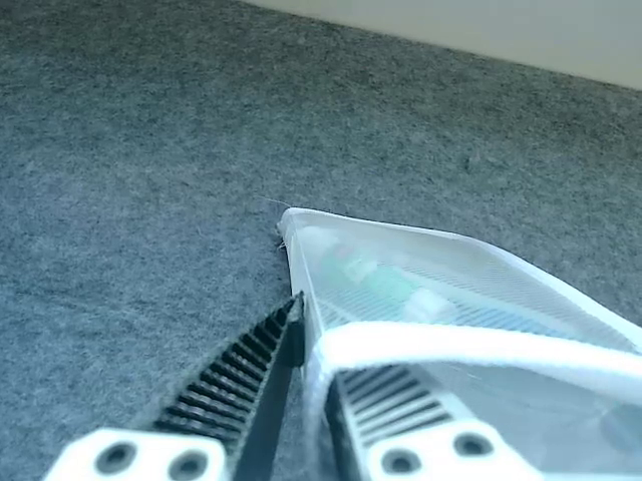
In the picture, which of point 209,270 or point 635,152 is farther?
point 635,152

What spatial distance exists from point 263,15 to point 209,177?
0.619ft

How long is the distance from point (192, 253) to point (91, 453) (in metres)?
0.229

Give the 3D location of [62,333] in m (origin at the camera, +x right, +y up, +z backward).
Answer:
(-0.145, -0.054, -0.256)

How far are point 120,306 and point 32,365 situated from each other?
0.052m

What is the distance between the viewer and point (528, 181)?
33.9 cm

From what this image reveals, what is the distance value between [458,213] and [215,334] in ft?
0.589

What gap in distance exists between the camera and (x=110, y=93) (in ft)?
1.204

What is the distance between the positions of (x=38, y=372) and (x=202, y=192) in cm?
14.7

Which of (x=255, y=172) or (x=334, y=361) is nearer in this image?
(x=334, y=361)

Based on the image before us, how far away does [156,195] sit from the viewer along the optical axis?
1.043 feet

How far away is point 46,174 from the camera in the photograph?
31.4 cm

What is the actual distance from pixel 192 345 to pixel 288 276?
7.3 centimetres

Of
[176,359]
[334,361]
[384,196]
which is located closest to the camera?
[334,361]

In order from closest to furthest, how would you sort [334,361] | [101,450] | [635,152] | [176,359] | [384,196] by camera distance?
1. [101,450]
2. [334,361]
3. [176,359]
4. [384,196]
5. [635,152]

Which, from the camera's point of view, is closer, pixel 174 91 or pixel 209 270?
pixel 209 270

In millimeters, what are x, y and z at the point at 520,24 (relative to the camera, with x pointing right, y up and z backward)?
(156, 167, -355)

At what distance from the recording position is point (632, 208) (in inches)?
13.41

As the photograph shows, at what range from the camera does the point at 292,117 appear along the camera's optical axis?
34.6cm

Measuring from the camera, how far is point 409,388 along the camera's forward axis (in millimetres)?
94

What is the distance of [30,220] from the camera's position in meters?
0.292

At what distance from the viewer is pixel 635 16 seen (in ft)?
1.087

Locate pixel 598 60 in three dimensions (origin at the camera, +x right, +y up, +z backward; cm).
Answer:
(22.2, 14.2, -36.3)
